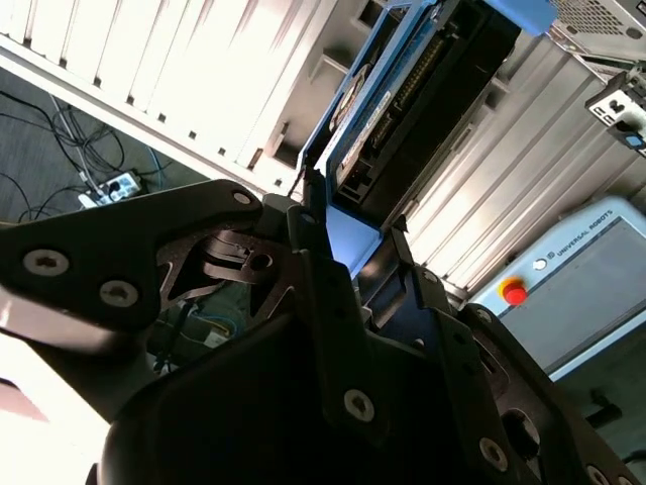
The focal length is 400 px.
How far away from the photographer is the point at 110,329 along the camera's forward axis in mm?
63

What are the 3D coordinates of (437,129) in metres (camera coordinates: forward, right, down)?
(0.128, 0.037, -0.036)

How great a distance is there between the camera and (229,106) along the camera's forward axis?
1.535ft

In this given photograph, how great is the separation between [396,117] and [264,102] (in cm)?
36.9

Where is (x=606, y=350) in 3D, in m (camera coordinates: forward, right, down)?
(1.747, 1.259, 0.484)

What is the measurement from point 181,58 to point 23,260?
44.3 centimetres

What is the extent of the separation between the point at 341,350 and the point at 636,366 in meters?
2.287

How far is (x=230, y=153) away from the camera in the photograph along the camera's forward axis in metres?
0.496

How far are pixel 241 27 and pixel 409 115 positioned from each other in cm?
37.0

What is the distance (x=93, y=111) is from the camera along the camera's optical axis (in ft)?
1.545

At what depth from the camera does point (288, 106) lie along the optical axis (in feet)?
1.506

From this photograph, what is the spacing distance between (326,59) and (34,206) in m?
1.492

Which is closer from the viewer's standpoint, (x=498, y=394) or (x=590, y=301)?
(x=498, y=394)

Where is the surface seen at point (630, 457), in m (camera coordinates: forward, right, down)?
(2.123, 1.656, 1.160)

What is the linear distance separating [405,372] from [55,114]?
1.556m

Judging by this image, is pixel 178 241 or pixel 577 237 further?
pixel 577 237

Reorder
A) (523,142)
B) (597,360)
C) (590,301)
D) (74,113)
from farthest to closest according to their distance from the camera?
1. (597,360)
2. (74,113)
3. (590,301)
4. (523,142)

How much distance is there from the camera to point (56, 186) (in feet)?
4.629

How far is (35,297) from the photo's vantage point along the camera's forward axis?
0.199 ft

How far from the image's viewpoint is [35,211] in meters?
1.462

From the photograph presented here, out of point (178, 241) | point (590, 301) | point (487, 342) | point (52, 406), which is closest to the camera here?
point (52, 406)

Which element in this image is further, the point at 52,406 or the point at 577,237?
the point at 577,237

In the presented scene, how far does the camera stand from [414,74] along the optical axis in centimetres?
12.3
